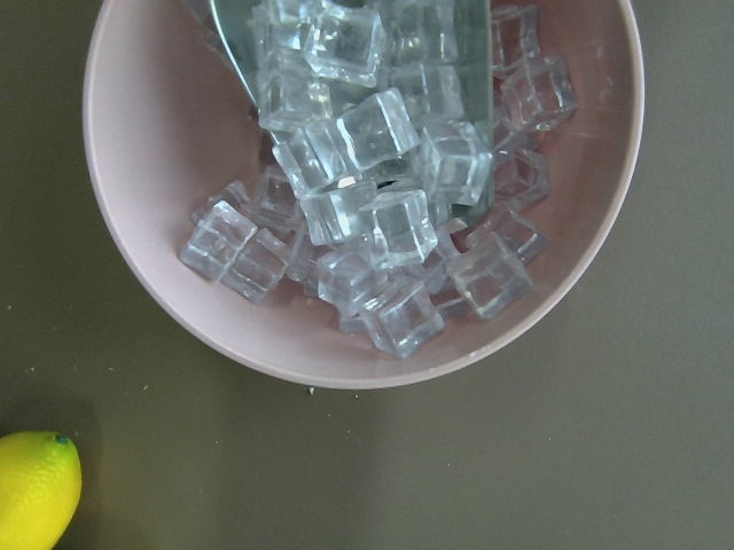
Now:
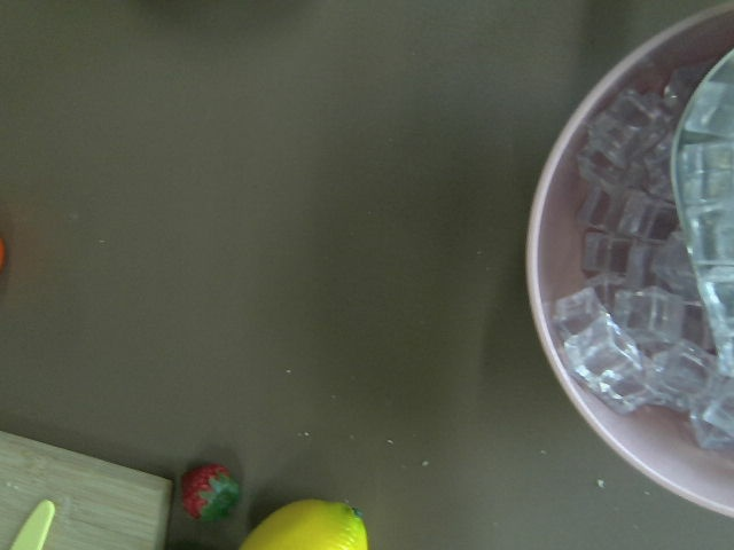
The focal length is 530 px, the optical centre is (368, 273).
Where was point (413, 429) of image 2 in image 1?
[132, 354]
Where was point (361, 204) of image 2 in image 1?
[64, 127]
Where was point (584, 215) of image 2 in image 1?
[251, 114]
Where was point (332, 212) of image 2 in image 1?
[37, 138]
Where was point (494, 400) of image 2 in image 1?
hidden
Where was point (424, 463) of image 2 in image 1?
[144, 388]
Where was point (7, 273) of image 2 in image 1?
out of view
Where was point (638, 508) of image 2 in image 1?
[351, 416]
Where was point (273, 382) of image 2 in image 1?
out of view
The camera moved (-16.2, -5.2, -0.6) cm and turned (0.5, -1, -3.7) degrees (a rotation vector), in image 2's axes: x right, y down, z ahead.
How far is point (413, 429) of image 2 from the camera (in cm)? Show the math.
Match in image 1: (132, 354)
Lens distortion: small
Without the rotation = (132, 354) rotated by (-0.5, 1, 3.7) degrees = (138, 343)
Disparity in x = 138 - 413 = -275 px
Pixels from centre = 138 - 368 = -230 px
Depth = (focal length * move right - pixels from centre * move ahead) / disparity = (530 * (-16.2) - (-230) * (-0.6)) / (-275) = (-8586 - 138) / (-275) = -8724 / (-275) = 31.7 cm
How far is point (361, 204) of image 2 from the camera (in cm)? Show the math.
Match in image 1: (64, 127)
Lens distortion: small
Without the rotation = (64, 127) rotated by (-0.5, 1, 3.7) degrees = (87, 115)
Disparity in x = 87 - 361 = -274 px
Pixels from centre = 87 - 368 = -281 px
Depth = (focal length * move right - pixels from centre * move ahead) / disparity = (530 * (-16.2) - (-281) * (-0.6)) / (-274) = (-8586 - 168.6) / (-274) = -8754.6 / (-274) = 32.0 cm
